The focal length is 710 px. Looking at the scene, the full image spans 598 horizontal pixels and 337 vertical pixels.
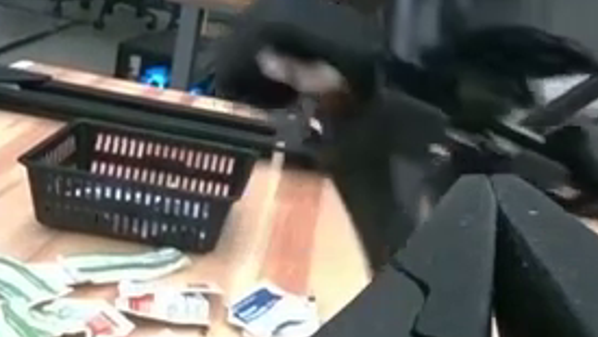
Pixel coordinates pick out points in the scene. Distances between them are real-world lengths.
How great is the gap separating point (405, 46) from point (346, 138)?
1.58 inches

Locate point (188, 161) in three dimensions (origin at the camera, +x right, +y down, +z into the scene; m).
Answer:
(-0.092, -0.008, 0.639)

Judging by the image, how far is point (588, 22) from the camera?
0.245 metres

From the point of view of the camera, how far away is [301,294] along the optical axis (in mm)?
519

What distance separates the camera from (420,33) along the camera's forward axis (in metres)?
0.261

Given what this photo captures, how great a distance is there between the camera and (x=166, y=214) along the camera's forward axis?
1.776 feet

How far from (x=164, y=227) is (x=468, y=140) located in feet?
1.075

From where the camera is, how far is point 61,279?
48.8 cm

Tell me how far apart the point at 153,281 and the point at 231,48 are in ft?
0.909

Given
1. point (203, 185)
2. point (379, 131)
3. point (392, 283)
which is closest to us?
point (392, 283)

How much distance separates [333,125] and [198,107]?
59.2 cm

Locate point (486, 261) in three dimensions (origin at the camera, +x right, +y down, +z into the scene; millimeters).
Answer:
(20, 10, 74)

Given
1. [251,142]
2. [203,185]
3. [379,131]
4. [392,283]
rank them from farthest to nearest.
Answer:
1. [251,142]
2. [203,185]
3. [379,131]
4. [392,283]

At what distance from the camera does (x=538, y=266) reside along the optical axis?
74 millimetres

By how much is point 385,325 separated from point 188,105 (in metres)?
0.795

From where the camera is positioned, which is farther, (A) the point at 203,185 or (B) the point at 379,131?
(A) the point at 203,185

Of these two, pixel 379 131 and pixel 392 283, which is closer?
pixel 392 283

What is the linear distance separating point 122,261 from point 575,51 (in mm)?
366

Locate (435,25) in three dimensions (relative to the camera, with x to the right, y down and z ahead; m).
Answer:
(0.053, -0.055, 0.263)

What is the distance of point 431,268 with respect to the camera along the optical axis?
7.4cm

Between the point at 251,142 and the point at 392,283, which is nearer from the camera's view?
the point at 392,283

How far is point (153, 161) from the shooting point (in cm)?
63.9

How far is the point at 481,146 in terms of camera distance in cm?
26.6
